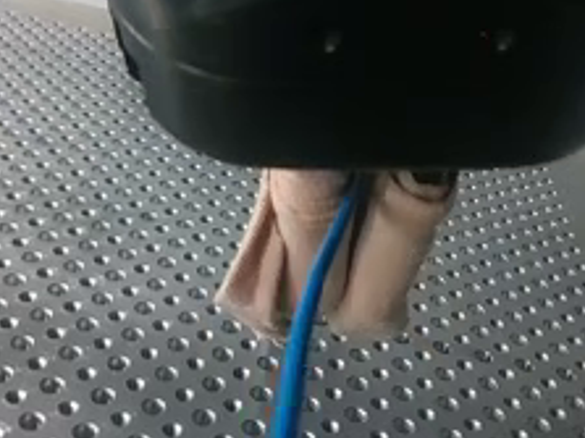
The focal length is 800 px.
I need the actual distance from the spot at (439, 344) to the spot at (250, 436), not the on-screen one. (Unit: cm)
11.7
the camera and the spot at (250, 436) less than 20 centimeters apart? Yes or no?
No
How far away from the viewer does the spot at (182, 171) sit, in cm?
48.4
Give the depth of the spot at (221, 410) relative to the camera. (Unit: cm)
31.3
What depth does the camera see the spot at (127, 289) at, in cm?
37.2
